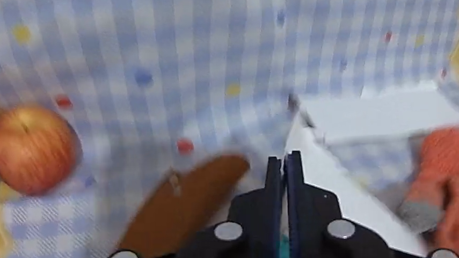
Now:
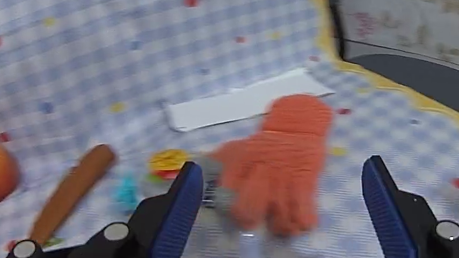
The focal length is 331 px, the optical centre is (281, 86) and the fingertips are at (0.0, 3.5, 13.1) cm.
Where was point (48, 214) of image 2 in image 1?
[145, 221]
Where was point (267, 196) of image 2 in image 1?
out of view
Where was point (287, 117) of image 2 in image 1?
out of view
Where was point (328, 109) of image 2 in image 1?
out of view
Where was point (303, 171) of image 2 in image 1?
out of view
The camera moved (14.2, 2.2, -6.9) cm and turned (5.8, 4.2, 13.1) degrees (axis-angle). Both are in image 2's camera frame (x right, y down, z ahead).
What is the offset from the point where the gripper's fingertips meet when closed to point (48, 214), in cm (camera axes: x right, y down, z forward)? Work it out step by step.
Match in image 1: (145, 221)
Lens distortion: too large to triangulate
Estimated depth ≈ 23.9 cm
Right of the camera ≈ -22.2 cm
Down from the camera ≈ 12.1 cm
From the fingertips = (right, down, depth) - fingertips = (-22.2, 12.1, 23.9) - (0.0, 3.5, 13.1) = (-22.2, 8.6, 10.8) cm
Would the fingertips close on that exact spot? no
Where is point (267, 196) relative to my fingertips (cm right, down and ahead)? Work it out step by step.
Match in image 1: out of view, so can't triangulate
Estimated depth ≈ 22.7 cm
Right of the camera ≈ -1.0 cm
Down from the camera ≈ 7.8 cm
From the fingertips = (right, down, depth) - fingertips = (-1.0, 7.8, 22.7) - (0.0, 3.5, 13.1) = (-1.0, 4.3, 9.6) cm
Would the fingertips close on that exact spot? no
